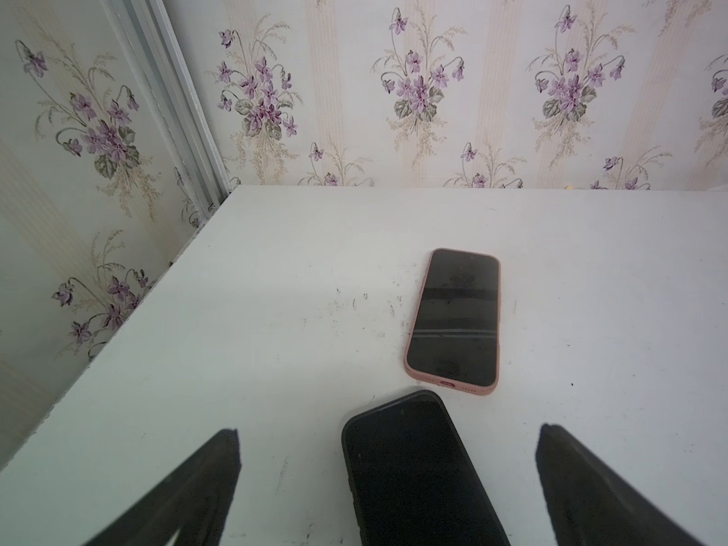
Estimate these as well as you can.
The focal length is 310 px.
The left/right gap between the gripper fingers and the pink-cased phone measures 1.0 inches right.
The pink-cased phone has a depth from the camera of 9.4 inches.
